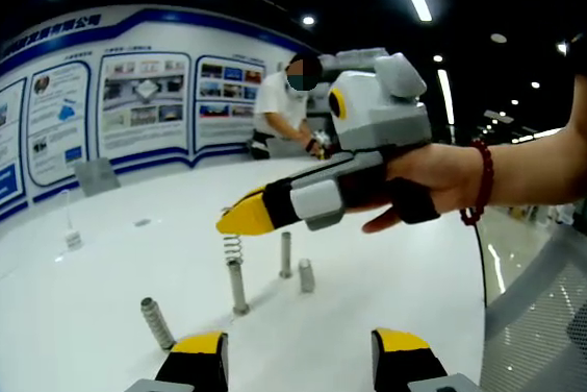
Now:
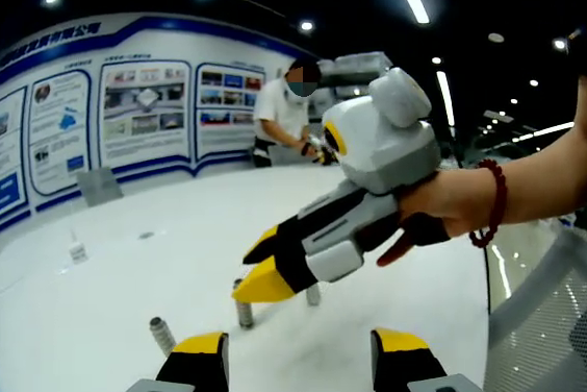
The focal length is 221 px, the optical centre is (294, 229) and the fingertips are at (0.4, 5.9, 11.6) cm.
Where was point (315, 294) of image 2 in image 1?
[309, 280]
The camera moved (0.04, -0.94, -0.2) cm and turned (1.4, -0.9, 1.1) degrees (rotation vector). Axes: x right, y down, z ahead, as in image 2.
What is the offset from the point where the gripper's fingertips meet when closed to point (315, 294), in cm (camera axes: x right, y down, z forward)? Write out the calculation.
Match in image 1: (309, 280)
Lens distortion: small
Corrected for the turn = (309, 280) rotated by (-1.4, 0.9, -1.1) degrees = (314, 285)
Parallax in y = 285 - 294 = -9 px, too small to triangulate
Depth by eye ≈ 25.2 cm
Right of the camera ≈ 2.4 cm
Down from the camera ≈ 7.7 cm
Offset = (right, down, depth) - fingertips = (2.4, 7.7, 25.2) - (0.4, 5.9, 11.6) = (2.0, 1.8, 13.6) cm
If I closed now, would that point be between the fingertips? no
